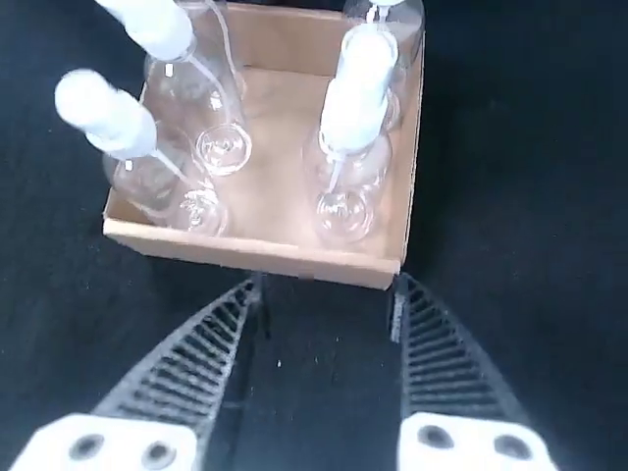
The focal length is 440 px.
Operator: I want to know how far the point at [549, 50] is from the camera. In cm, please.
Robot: About 29.5 centimetres
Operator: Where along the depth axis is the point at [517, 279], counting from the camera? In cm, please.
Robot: About 25.4 centimetres
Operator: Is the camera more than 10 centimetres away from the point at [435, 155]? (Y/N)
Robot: Y
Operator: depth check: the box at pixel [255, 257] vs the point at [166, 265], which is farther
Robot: The point at [166, 265]
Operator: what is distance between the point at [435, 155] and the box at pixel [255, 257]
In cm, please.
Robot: About 13.3 centimetres
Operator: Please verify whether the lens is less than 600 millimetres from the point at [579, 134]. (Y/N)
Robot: Y
